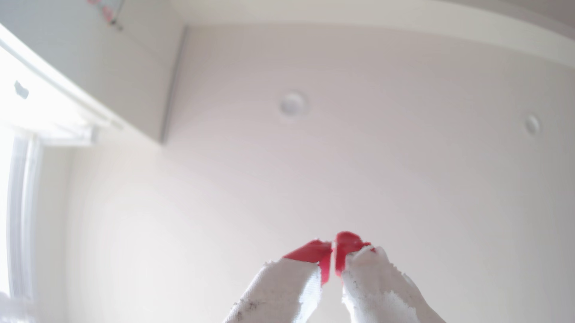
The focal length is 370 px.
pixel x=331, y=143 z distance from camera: 63.1 centimetres
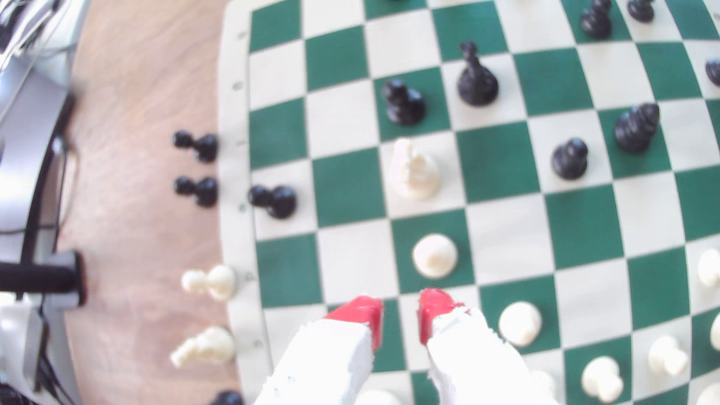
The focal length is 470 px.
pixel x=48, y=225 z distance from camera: 30.8 centimetres
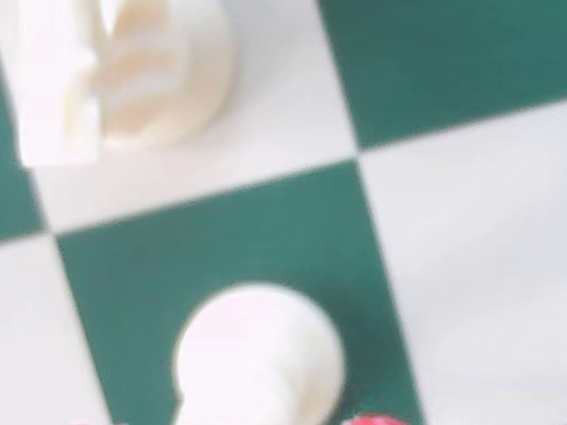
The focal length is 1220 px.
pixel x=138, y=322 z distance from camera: 14.3 centimetres
